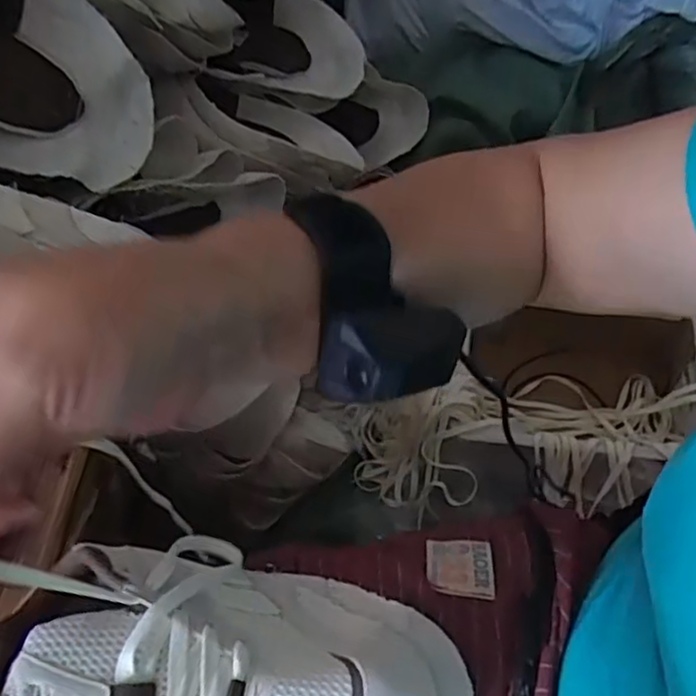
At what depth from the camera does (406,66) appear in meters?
1.228

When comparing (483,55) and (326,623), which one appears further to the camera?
(483,55)

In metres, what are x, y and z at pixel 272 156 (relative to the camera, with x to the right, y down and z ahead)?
(-0.079, -0.204, 0.736)

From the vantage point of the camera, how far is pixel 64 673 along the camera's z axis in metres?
0.302

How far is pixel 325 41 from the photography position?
84.0cm

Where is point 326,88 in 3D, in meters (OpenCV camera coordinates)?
(-0.023, -0.308, 0.819)

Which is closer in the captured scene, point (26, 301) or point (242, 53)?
point (26, 301)

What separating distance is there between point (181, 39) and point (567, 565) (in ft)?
1.923

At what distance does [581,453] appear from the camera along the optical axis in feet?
2.385

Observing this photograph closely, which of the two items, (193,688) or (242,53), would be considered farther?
(242,53)

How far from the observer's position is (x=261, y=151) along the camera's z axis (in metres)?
0.730

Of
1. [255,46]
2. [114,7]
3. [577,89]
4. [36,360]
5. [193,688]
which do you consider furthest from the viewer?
[577,89]

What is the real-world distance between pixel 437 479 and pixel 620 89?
0.739m

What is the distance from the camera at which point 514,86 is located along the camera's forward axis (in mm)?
1100

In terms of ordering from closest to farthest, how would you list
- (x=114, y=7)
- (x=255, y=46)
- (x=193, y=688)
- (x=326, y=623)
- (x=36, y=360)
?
(x=36, y=360)
(x=193, y=688)
(x=326, y=623)
(x=114, y=7)
(x=255, y=46)

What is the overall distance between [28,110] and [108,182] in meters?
0.080

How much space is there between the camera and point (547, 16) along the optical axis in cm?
105.2

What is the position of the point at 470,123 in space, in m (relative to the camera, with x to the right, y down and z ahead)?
(0.191, -0.348, 1.051)

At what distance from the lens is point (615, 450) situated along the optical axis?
2.353 feet

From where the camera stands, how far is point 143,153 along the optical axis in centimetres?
60.5

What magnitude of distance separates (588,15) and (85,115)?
30.59 inches

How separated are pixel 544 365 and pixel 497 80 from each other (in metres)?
0.499

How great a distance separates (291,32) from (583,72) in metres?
0.497
